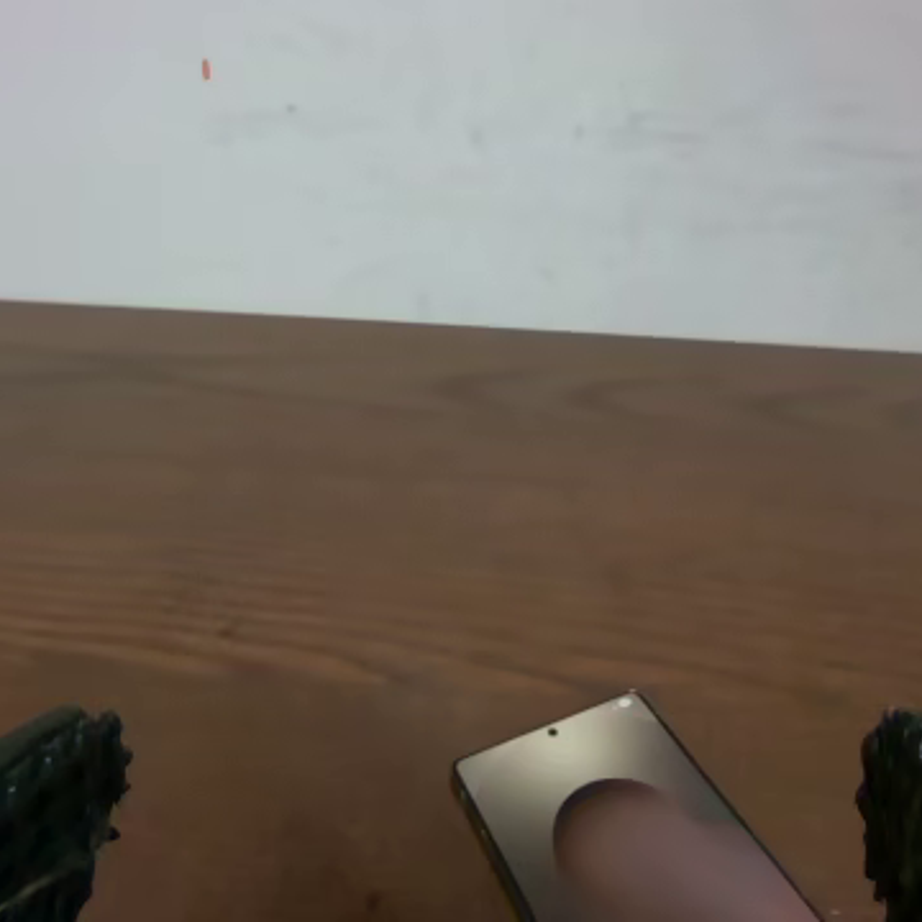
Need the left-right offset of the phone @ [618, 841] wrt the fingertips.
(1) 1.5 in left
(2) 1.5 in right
2
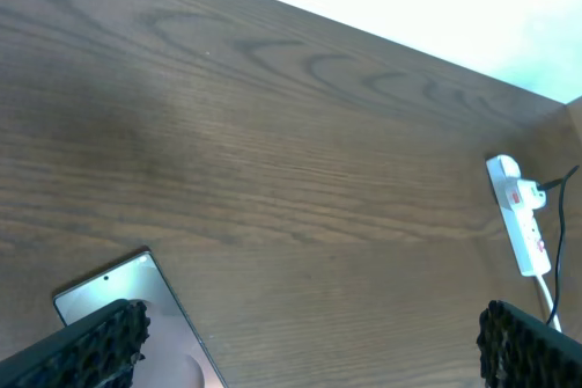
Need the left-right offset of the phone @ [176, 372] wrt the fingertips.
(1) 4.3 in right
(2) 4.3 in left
2
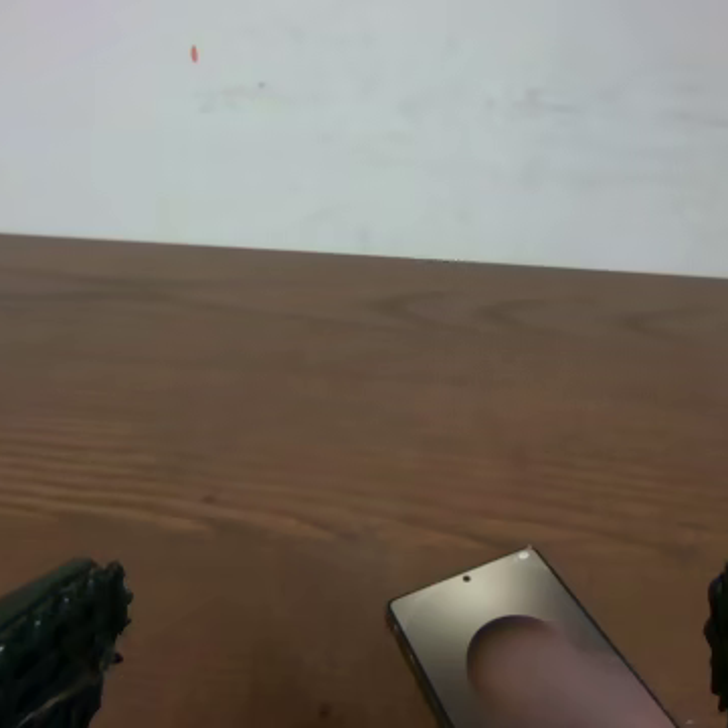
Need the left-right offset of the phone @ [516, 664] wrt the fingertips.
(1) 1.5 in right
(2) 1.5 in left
1
